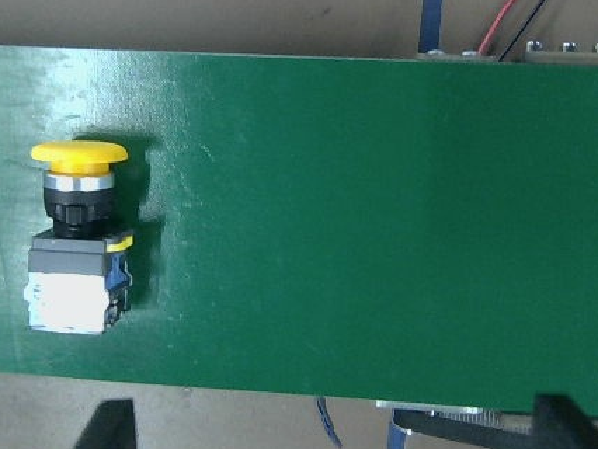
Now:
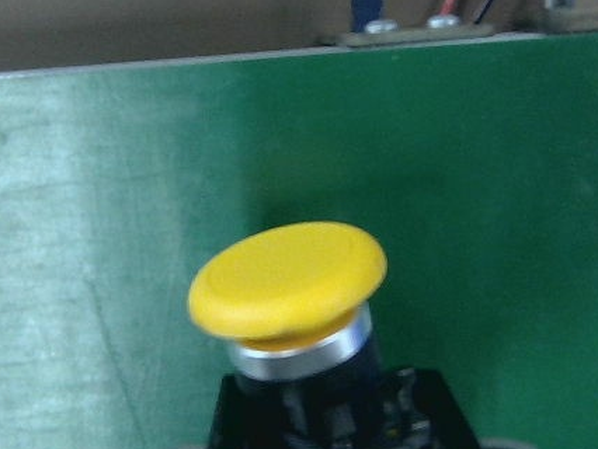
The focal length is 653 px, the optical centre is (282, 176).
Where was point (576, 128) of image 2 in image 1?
[537, 117]
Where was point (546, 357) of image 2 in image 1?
[513, 252]
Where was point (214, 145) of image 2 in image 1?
[337, 103]
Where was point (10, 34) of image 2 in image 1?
[208, 46]
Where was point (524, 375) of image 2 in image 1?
[499, 262]
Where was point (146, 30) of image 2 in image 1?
[291, 53]
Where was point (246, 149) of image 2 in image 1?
[354, 108]
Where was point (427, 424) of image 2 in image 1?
on the gripper
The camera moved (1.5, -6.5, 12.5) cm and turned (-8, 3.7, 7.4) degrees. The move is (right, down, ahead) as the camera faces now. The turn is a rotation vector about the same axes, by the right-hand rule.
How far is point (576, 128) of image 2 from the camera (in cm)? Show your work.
Same point in image 1: (537, 117)
Lens distortion: small
Corrected for the turn = (537, 117) rotated by (8, -3.7, -7.4) degrees = (480, -4)
Parallax in y = -4 − 128 = -132 px
Pixels from centre = -4 − 176 = -180 px
Depth = (focal length × move down − pixels from centre × move ahead) / parallax = (653 × (-6.5) − (-180) × 12.5) / (-132) = (-4244.5 − (-2250)) / (-132) = -1994.5 / (-132) = 15.1 cm
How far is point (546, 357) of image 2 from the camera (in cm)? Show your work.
Same point in image 1: (513, 252)
Lens distortion: small
Corrected for the turn = (513, 252) rotated by (8, -3.7, -7.4) degrees = (468, 133)
Parallax in y = 133 − 357 = -224 px
Pixels from centre = 133 − 176 = -43 px
Depth = (focal length × move down − pixels from centre × move ahead) / parallax = (653 × (-6.5) − (-43) × 12.5) / (-224) = (-4244.5 − (-537.5)) / (-224) = -3707 / (-224) = 16.5 cm
